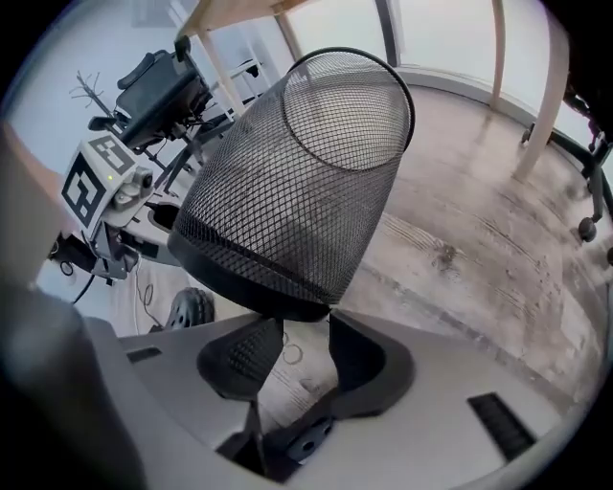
Query: Please report the distance between the lens and the surface at x=394, y=310. [cm] Return JSON.
Result: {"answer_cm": 17.5}
Query: Distance from the surface at x=401, y=341 to the surface at x=412, y=159? [cm] Return JSON.
Result: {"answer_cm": 37.1}
Query: Tell me: the surface at x=311, y=360 or the surface at x=381, y=238, which is nearer the camera? Return JSON.
Result: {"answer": "surface at x=311, y=360"}
Query: Say which is more distant from the camera: the surface at x=358, y=327 or the surface at x=390, y=262. Return JSON.
Result: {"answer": "surface at x=390, y=262"}
Query: Which would the camera see as farther away: the surface at x=412, y=159 or the surface at x=401, y=341? Return JSON.
Result: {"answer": "surface at x=412, y=159"}
Query: I'm wondering how far the surface at x=390, y=262 is from the surface at x=394, y=310. [cm] Return JSON.
Result: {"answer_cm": 7.1}
